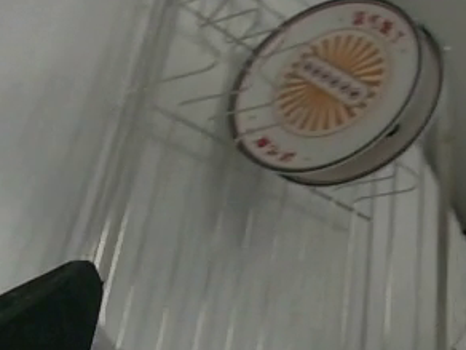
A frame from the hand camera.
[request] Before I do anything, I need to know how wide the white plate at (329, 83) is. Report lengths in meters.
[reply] 0.179
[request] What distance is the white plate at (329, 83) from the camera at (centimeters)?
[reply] 53.3
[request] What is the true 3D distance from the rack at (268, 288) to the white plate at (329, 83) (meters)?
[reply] 0.185
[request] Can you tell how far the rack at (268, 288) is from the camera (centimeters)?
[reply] 54.9
